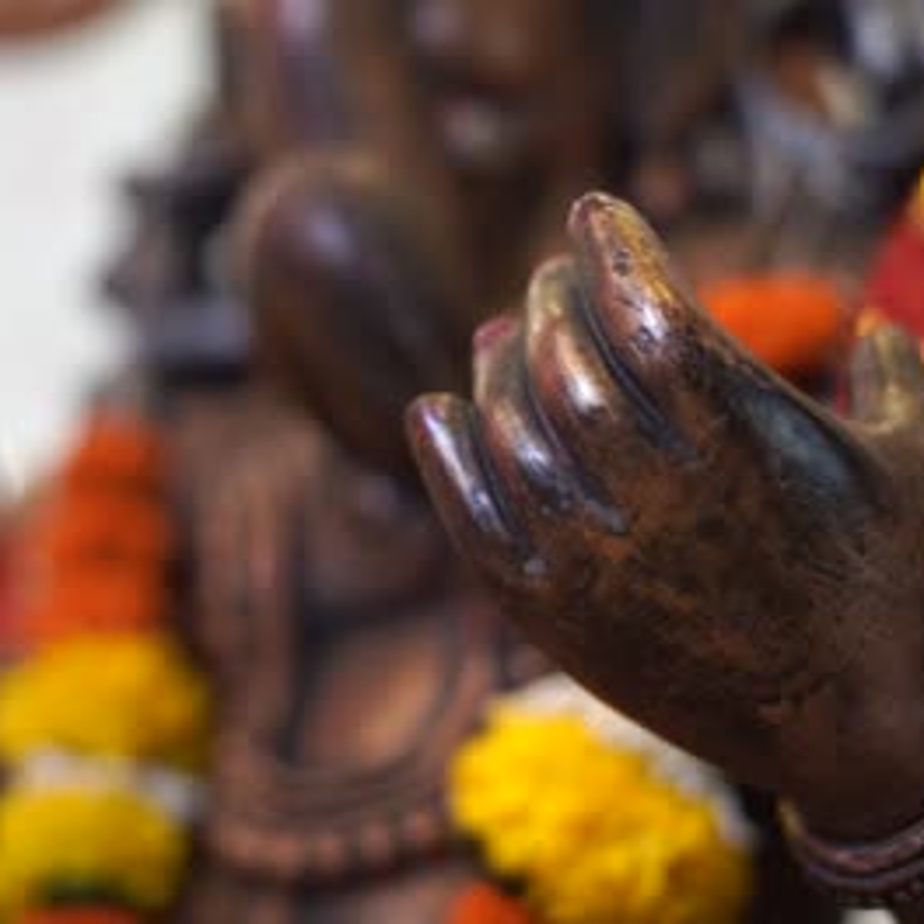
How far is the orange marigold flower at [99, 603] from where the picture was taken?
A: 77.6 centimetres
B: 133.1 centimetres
A
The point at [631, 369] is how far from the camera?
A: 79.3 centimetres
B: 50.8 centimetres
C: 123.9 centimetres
B
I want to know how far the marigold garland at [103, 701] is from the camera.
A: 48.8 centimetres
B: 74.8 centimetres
B
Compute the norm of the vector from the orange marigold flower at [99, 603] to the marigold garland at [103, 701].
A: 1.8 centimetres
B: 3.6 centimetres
B
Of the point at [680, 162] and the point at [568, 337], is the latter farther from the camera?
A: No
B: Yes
A
